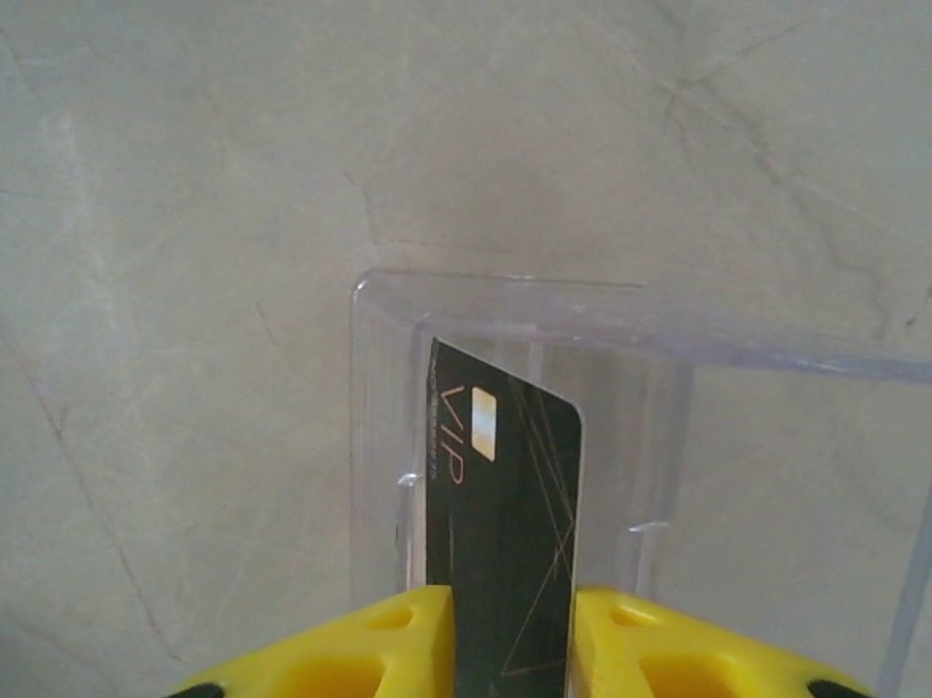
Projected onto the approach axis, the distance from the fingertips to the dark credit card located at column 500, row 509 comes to 0.7cm.
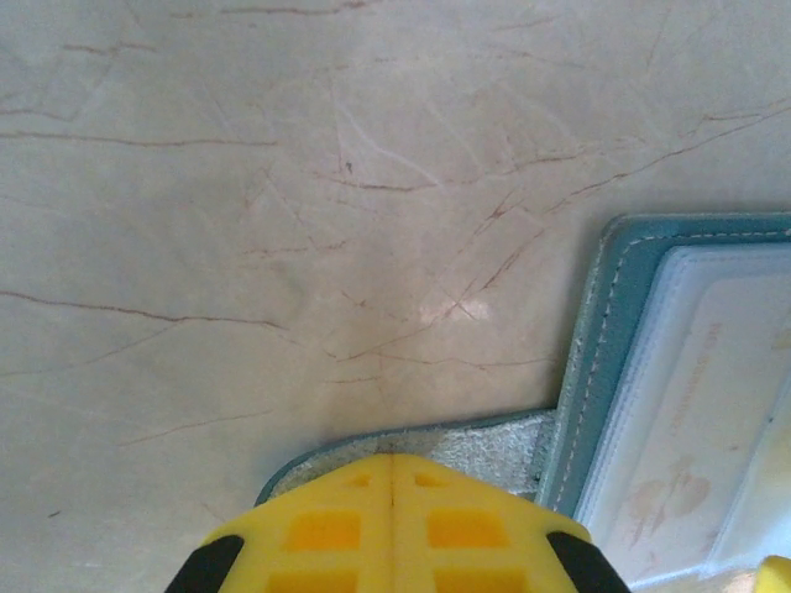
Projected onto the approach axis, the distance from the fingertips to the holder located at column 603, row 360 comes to 0.6cm.
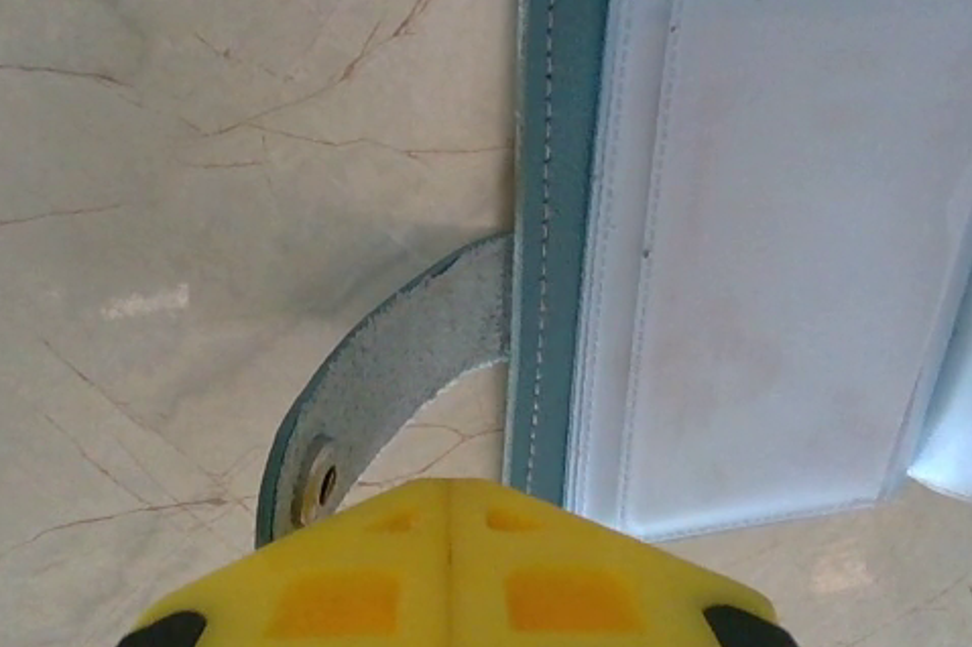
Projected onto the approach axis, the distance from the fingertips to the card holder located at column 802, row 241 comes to 3.7cm.
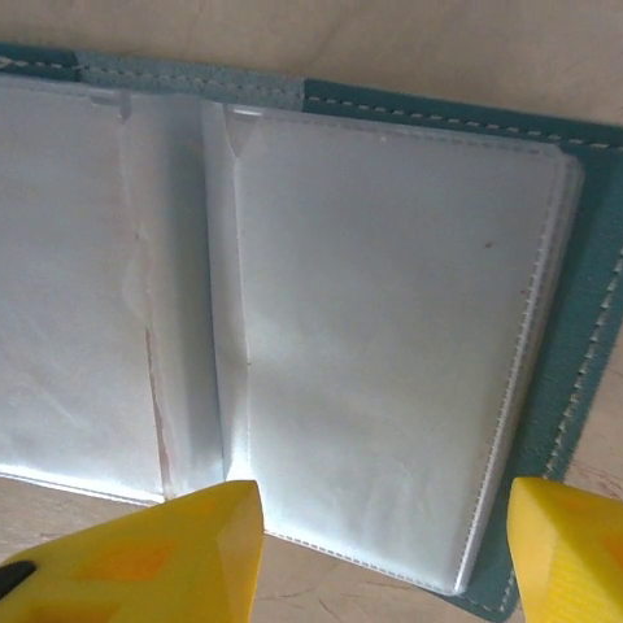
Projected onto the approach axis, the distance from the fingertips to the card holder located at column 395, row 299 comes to 2.3cm.
